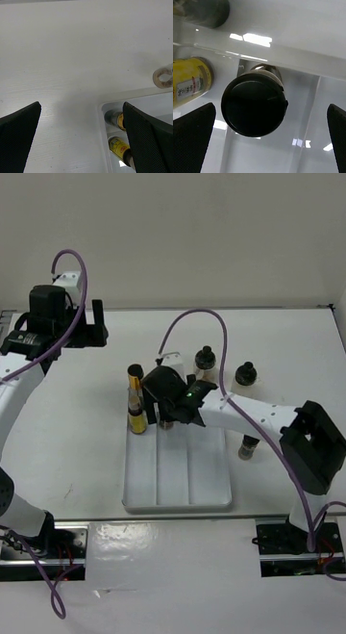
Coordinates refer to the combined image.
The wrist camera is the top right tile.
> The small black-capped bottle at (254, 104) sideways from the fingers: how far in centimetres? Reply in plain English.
Relative to the jaws, the side-to-side position of the small black-capped bottle at (254, 104) is 0.8 centimeters left.
